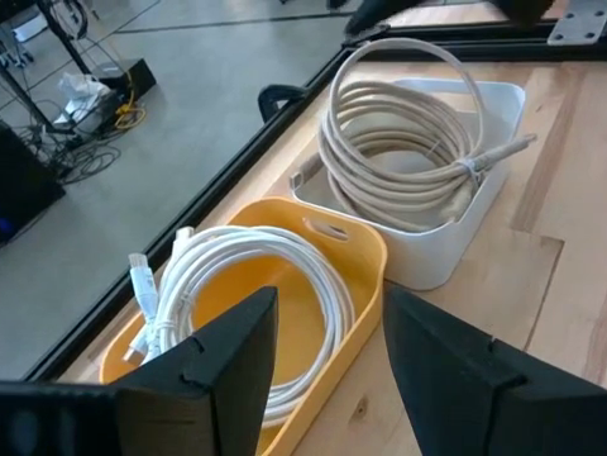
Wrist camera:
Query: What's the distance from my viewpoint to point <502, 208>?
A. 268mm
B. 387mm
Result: B. 387mm
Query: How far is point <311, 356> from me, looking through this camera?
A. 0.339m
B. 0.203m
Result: A. 0.339m
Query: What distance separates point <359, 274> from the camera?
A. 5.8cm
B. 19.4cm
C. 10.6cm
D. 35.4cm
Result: D. 35.4cm
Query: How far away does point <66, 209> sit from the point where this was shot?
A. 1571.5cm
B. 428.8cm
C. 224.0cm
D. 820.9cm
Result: C. 224.0cm
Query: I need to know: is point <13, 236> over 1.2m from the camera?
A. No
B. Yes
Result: B. Yes
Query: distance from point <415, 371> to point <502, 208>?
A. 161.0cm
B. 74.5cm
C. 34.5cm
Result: C. 34.5cm
